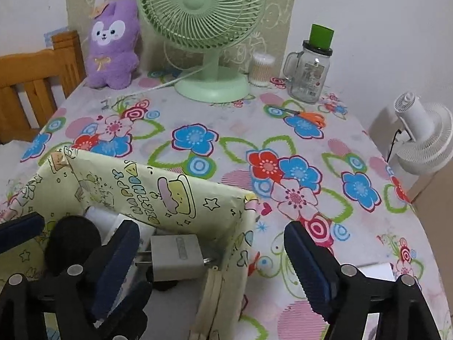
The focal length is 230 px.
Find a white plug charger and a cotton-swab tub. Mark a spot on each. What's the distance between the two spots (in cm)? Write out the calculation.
White plug charger: at (178, 258), depth: about 18.3 cm
Cotton-swab tub: at (261, 68), depth: about 49.7 cm
Offset in the image plane: about 34.2 cm
Depth offset = 49.7 - 18.3 = 31.4 cm
Total distance = sqrt(offset in the image plane^2 + depth offset^2) = sqrt(34.2^2 + 31.4^2) = 46.4 cm
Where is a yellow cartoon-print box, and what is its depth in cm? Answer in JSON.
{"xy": [154, 192], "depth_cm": 18.8}
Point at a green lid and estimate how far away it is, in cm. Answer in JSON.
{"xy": [321, 36], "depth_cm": 38.2}
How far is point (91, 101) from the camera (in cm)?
43.6
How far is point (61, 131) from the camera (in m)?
0.357
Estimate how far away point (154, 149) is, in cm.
33.8
